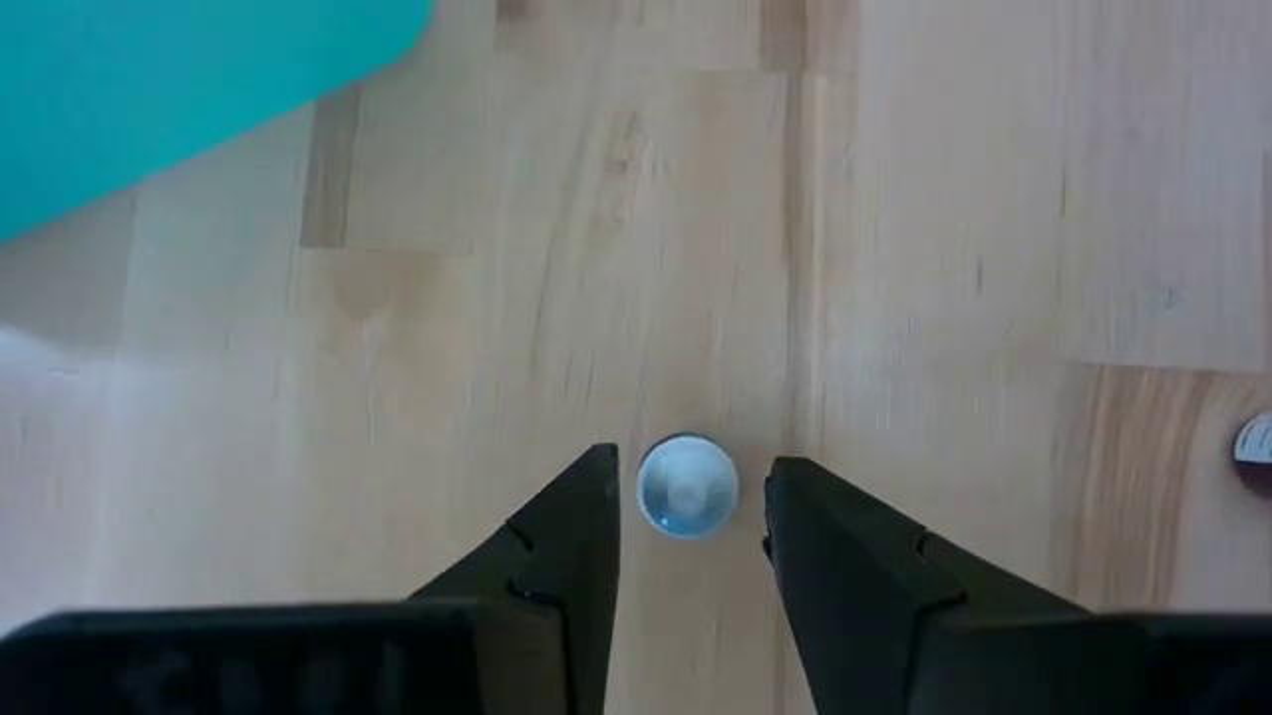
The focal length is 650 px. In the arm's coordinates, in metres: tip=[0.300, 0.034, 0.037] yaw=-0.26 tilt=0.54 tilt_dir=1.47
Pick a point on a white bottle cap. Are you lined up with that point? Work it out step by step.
White bottle cap: pixel (684, 487)
Spot straight below the gripper: (701, 475)
Offset right in the image ≈ -0.003 m
Offset up in the image ≈ -0.002 m
Image right, in the arm's axes = (cos(yaw), sin(yaw)) = (cos(-0.26), sin(-0.26)) = (0.966, -0.257)
Image up, in the arm's axes = (-sin(yaw), cos(yaw)) = (0.257, 0.966)
Move = offset right × image right + offset up × image up = -0.003 × (0.966, -0.257) + (-0.002) × (0.257, 0.966) = (-0.003, -0.001) m
New position = tip + move = (0.300, 0.034) + (-0.003, -0.001) = (0.297, 0.033) m
Length of the move = √((-0.003)² + (-0.001)²) = 0.003 m
Lined up (within 0.02 m)? 0.003 < 0.02, so yes
